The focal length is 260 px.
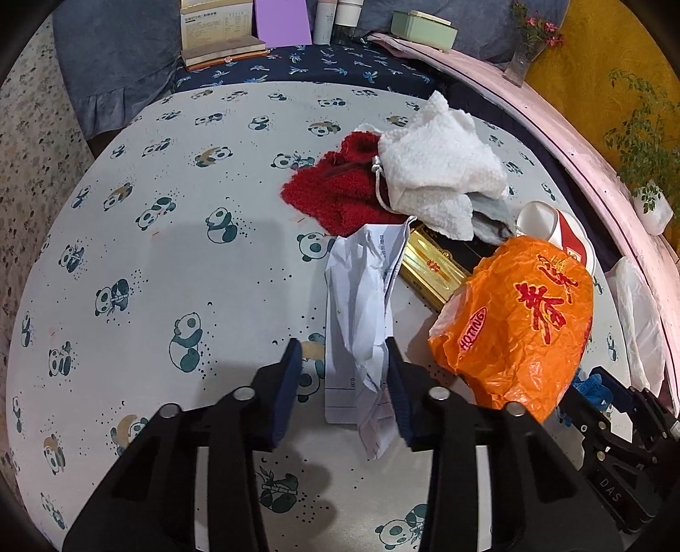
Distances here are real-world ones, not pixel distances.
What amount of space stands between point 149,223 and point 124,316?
0.248 feet

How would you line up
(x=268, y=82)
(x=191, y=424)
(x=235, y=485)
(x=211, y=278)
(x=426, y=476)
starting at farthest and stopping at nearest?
(x=268, y=82), (x=211, y=278), (x=426, y=476), (x=191, y=424), (x=235, y=485)

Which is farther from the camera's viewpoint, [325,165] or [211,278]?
[325,165]

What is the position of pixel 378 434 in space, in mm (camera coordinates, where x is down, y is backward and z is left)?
(69, -98, -16)

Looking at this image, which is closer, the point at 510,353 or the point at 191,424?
the point at 191,424

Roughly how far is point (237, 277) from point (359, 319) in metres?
0.085

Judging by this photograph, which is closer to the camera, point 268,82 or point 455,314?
point 455,314

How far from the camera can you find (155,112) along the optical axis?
0.842 feet

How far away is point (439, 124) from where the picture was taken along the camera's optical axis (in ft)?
0.467

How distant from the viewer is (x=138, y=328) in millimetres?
122

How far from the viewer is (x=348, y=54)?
54.9 cm

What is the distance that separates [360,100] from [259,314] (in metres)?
0.307

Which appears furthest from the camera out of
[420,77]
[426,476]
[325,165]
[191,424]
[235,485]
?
[420,77]

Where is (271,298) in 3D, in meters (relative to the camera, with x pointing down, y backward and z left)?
(0.013, -0.145, 0.039)

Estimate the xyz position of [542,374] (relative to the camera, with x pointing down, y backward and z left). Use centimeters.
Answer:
(4.3, -8.2, -8.7)

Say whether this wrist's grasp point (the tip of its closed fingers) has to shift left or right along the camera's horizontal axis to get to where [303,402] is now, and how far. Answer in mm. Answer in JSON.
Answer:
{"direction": "left", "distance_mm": 19}

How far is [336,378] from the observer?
125mm

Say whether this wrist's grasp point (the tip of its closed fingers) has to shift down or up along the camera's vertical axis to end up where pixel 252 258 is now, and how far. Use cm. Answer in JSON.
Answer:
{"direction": "up", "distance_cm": 4.6}

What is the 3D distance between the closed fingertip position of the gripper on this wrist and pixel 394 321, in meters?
0.037

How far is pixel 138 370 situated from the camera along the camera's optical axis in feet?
0.361

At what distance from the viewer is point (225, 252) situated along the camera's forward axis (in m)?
0.155

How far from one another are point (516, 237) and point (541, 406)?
116 millimetres

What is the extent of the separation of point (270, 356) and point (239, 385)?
23mm

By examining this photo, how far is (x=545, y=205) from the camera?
173 mm

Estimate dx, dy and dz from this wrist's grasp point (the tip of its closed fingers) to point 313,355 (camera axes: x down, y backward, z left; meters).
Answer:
(0.007, -0.003, 0.014)

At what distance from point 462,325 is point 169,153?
29.2 centimetres

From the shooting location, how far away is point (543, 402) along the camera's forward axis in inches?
3.06
